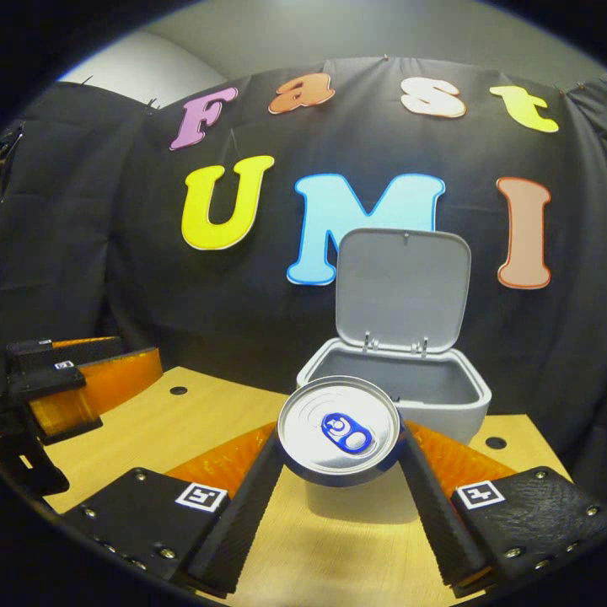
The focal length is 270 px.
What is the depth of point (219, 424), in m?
0.537
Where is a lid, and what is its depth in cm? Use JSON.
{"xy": [401, 266], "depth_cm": 36.4}
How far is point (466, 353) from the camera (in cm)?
58.4
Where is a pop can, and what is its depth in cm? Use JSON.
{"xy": [338, 422], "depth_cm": 12.3}
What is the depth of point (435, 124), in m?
0.494
